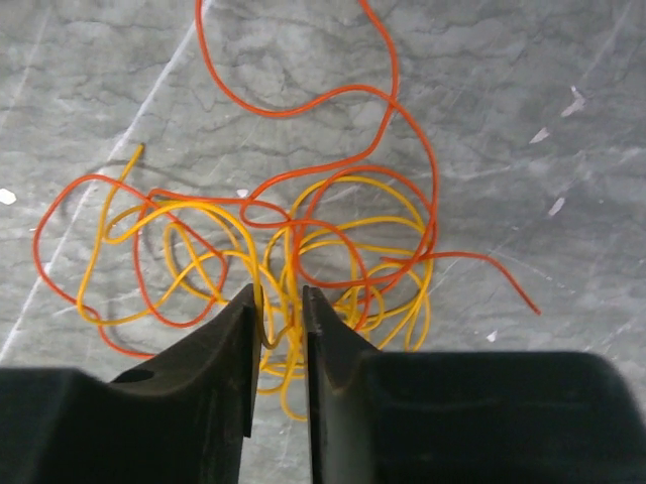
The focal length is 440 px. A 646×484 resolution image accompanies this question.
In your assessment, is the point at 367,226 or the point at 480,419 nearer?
the point at 480,419

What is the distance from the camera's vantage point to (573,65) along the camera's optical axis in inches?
6.39

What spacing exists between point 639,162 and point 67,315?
10.00 inches

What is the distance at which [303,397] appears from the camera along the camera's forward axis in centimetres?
22.3

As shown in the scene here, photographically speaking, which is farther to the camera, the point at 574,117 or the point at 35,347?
the point at 35,347

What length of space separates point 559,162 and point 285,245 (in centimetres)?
11.5

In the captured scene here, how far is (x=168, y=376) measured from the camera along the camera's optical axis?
0.234 ft

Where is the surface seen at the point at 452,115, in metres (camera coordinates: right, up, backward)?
(0.049, 0.048, -0.167)

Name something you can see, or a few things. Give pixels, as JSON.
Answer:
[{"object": "cables", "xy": [288, 252]}]

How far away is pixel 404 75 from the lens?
0.527 ft

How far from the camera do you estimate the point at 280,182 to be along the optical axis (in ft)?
0.57

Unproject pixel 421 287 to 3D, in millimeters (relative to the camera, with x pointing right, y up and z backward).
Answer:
(43, -20, -195)

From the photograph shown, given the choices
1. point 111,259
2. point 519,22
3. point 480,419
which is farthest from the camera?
point 111,259

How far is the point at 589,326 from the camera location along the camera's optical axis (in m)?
0.21

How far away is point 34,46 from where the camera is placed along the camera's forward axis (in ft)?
0.49

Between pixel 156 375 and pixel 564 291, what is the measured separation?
7.44 inches

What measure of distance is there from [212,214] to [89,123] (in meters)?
0.06

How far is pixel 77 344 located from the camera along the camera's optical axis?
0.667ft
